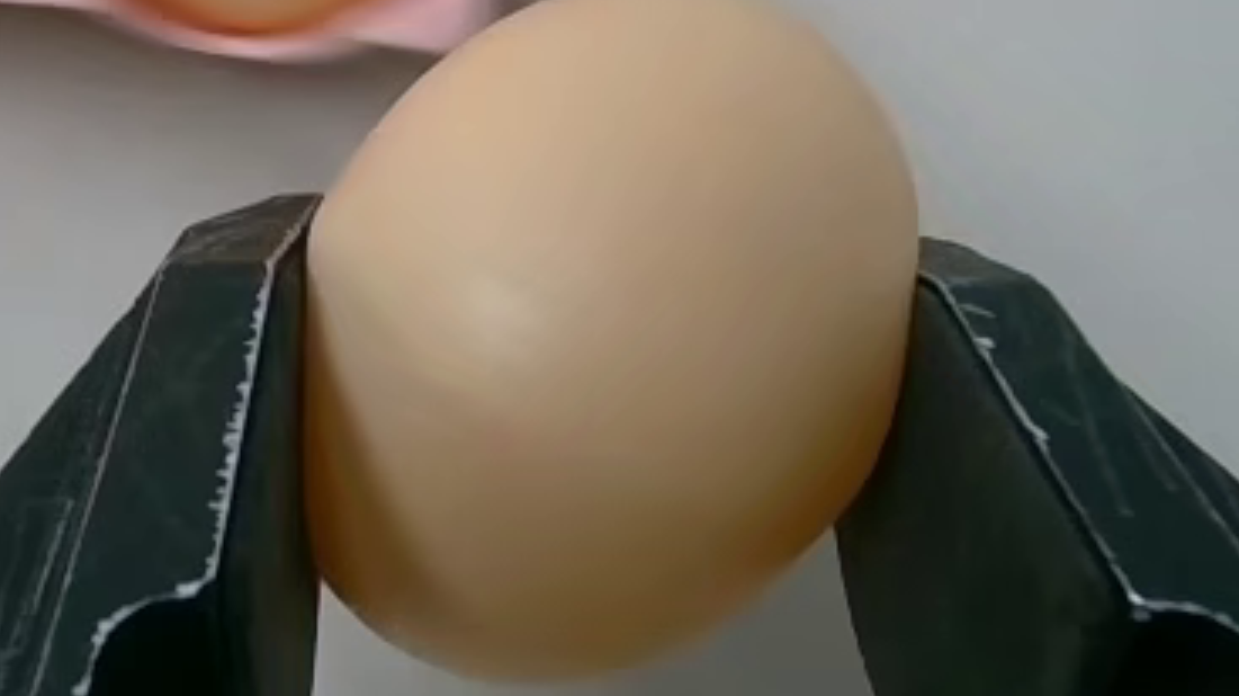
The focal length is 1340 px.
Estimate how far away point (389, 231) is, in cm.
7.8
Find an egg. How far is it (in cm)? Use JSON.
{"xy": [605, 322], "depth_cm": 7.2}
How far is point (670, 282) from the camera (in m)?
0.073
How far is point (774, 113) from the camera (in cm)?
7.9
